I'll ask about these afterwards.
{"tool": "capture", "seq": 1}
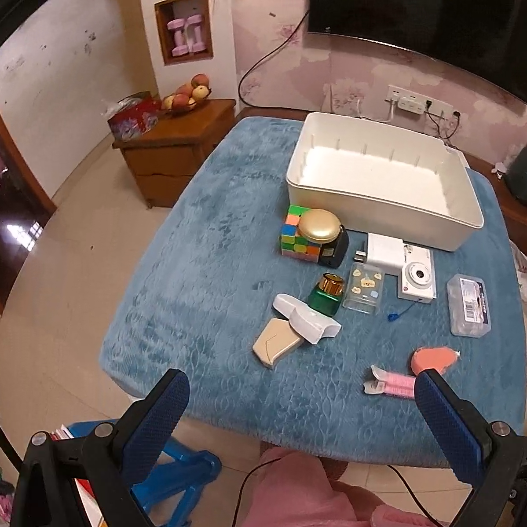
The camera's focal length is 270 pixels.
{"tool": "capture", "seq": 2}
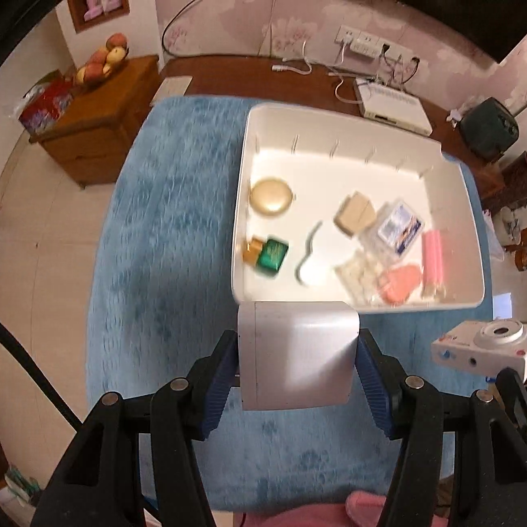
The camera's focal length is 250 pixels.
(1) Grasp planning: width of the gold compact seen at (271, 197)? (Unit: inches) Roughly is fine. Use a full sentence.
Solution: In reality, the gold compact seen at (271, 197) is 2in wide.
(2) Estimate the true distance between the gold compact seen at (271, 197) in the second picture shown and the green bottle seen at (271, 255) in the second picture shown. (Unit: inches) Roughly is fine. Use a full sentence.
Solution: Between the gold compact seen at (271, 197) in the second picture shown and the green bottle seen at (271, 255) in the second picture shown, the distance is 3in.
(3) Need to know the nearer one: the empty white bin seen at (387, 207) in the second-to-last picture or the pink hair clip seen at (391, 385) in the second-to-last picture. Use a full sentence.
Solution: Between the empty white bin seen at (387, 207) in the second-to-last picture and the pink hair clip seen at (391, 385) in the second-to-last picture, the one more in the foreground is the pink hair clip.
